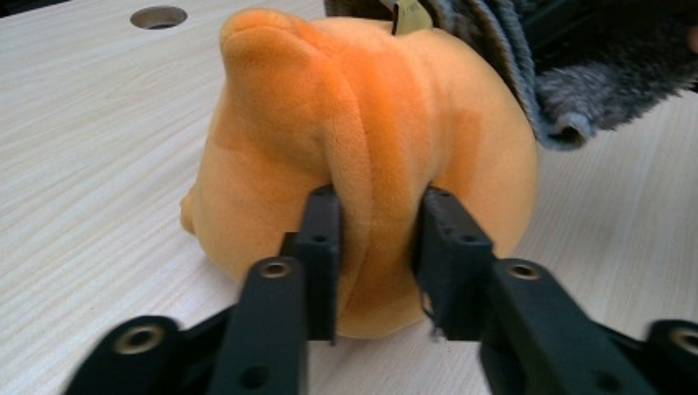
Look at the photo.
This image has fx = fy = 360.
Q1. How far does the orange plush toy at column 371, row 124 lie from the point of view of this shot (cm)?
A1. 8.9 cm.

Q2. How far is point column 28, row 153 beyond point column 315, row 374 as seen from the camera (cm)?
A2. 6.6 cm.

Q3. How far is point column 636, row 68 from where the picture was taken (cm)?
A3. 13.5 cm.

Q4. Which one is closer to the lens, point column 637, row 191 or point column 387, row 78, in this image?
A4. Point column 387, row 78.

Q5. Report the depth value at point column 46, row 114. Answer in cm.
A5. 23.8 cm.

